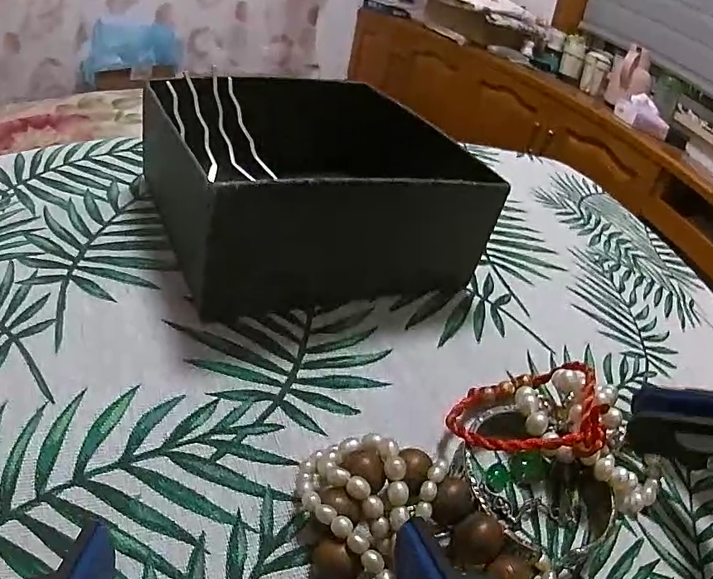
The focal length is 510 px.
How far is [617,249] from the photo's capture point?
350 mm

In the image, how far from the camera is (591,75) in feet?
5.044

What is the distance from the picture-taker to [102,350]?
0.517 ft

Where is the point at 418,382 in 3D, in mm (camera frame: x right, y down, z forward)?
(23, 33, 183)

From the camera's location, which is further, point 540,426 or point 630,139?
point 630,139

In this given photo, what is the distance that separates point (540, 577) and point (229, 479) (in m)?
0.095

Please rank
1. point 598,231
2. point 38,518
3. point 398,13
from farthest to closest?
point 398,13 → point 598,231 → point 38,518

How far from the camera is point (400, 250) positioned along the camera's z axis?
201 millimetres

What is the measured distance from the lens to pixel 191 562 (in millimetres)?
110

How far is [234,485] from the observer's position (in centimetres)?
13.1

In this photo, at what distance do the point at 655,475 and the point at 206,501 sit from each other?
0.176 m

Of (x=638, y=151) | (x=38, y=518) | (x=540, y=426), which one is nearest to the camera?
(x=38, y=518)

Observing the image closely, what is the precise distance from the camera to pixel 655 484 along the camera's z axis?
6.65 inches

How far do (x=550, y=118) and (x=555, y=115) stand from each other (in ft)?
0.059

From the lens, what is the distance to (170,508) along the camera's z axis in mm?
121

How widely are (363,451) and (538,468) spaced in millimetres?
69

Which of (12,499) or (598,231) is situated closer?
(12,499)

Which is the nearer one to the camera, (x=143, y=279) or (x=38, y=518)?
(x=38, y=518)

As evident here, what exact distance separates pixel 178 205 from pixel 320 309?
69 millimetres

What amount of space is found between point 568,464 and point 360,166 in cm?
19.9

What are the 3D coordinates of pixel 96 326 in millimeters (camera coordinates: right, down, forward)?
(-92, 11, 166)

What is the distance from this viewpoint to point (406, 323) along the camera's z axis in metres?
0.208

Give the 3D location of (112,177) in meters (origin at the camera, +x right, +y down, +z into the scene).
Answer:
(-0.129, -0.067, 0.253)
